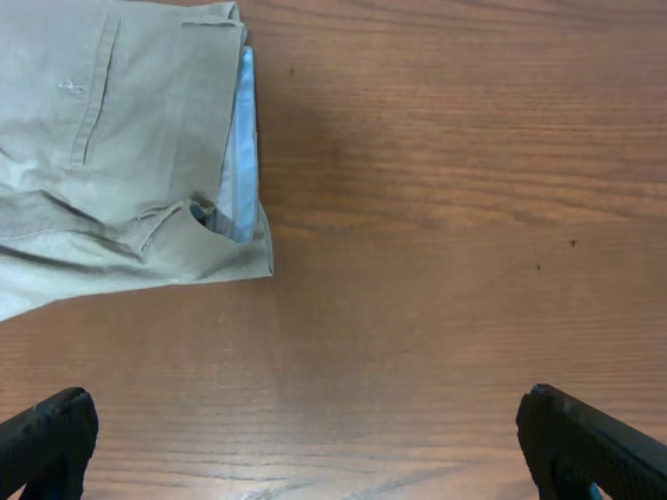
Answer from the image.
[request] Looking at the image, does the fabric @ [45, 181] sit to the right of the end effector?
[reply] No.
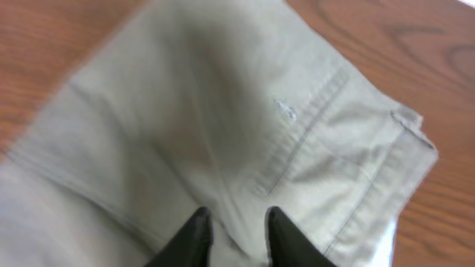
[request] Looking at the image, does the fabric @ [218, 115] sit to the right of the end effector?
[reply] No.
